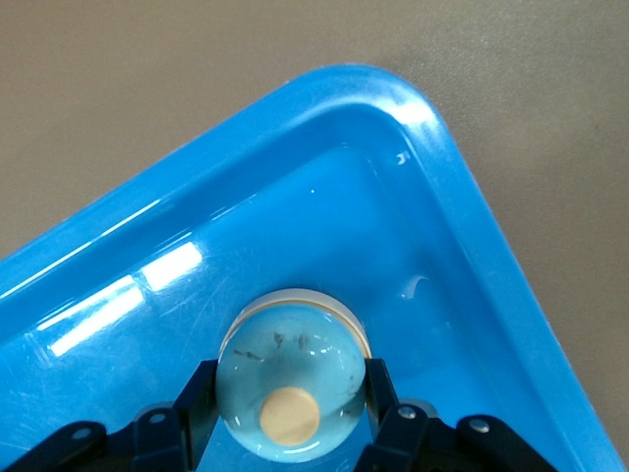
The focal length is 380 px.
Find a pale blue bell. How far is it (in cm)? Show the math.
Pixel: (291, 365)
Endpoints: (217, 368), (365, 383)
Apparent size = sqrt((365 - 217)**2 + (383 - 368)**2) = 149 px
Real size ~ 5.4 cm
Distance from the camera = focal length * real size / apparent size = 380 * 5.4 / 149 = 13.8 cm
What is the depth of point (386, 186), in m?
0.155
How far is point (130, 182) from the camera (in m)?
0.129
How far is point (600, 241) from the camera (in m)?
0.157
